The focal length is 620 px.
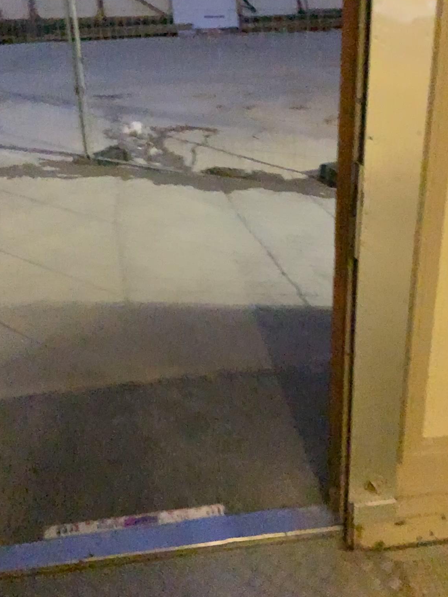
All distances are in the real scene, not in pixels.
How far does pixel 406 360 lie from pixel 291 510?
0.64m

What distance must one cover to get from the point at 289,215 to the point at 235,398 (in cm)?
240

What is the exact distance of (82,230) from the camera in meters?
4.64

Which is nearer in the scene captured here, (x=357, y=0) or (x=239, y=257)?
(x=357, y=0)

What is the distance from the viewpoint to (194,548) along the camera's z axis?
72.0 inches

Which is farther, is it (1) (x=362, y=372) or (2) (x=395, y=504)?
(2) (x=395, y=504)

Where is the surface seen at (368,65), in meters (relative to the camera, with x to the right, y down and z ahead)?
(0.29, -0.47, 1.25)

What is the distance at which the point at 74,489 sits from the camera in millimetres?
2045

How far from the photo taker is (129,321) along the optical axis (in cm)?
315

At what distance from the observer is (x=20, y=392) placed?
102 inches

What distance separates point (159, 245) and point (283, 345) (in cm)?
167

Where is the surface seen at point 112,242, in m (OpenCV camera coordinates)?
(-0.78, -0.39, 4.35)

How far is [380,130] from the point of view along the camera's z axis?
130cm

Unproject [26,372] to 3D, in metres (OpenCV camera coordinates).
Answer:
(-0.86, 0.32, 2.76)

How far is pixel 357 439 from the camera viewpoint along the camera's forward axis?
1689mm

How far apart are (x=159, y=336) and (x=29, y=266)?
147cm

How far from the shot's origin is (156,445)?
2.24 meters

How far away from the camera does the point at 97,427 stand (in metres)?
2.35

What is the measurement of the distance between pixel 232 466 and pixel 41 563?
2.15 feet

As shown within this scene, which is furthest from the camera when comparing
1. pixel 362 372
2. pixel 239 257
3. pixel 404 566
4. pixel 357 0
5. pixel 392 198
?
pixel 239 257

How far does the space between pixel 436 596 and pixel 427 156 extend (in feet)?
3.82

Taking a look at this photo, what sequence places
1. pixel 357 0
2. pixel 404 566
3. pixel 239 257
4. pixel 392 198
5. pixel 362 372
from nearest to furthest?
pixel 357 0
pixel 392 198
pixel 362 372
pixel 404 566
pixel 239 257

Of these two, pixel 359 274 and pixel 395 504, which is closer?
pixel 359 274
